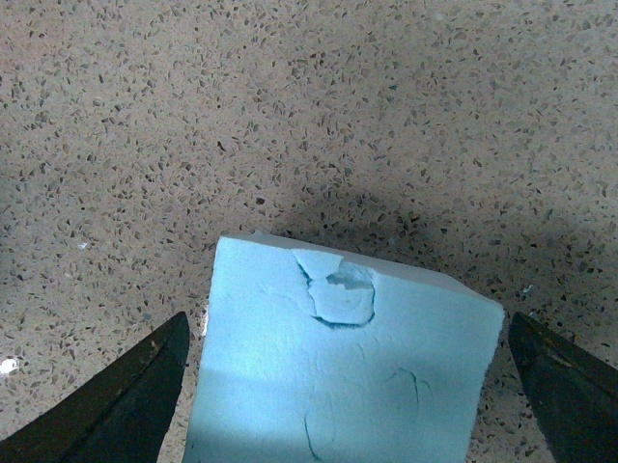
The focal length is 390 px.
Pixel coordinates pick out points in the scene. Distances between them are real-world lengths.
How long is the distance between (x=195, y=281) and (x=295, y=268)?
0.244ft

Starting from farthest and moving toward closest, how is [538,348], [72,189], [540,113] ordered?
[72,189], [540,113], [538,348]

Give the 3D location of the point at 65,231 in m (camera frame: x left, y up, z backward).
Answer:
(0.095, 0.002, -0.148)

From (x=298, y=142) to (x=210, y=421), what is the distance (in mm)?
93

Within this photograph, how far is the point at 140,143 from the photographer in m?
0.144

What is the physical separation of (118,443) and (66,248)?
0.104m

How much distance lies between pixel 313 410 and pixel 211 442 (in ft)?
0.076

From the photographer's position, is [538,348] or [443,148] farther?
[443,148]

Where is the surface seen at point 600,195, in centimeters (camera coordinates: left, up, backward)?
(-9.6, 1.3, -12.5)

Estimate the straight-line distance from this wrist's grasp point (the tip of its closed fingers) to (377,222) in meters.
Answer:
0.046

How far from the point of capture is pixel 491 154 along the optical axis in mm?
129

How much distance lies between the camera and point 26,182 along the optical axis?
15.0cm

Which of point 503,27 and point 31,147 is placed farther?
point 31,147

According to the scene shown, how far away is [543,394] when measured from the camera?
0.087m

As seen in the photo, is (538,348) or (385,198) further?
(385,198)

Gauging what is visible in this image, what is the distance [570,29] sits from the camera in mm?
126

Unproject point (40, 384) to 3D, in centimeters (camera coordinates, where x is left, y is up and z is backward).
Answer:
(10.6, -5.9, -15.0)

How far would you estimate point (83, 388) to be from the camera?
70mm

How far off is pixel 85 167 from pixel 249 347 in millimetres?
112

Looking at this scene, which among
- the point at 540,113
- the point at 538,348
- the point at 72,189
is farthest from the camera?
the point at 72,189

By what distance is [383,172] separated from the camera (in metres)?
0.133

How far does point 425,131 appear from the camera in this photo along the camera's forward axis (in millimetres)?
131

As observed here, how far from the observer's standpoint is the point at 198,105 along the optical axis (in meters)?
0.141

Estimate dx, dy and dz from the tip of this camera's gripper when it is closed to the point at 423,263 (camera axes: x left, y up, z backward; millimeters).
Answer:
(-31, 13, -32)

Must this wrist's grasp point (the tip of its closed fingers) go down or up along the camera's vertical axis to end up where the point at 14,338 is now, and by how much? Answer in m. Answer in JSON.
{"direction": "down", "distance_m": 0.018}

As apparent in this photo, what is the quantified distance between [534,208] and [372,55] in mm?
76

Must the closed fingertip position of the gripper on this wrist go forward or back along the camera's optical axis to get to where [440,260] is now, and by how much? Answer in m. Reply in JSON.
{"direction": "forward", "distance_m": 0.031}
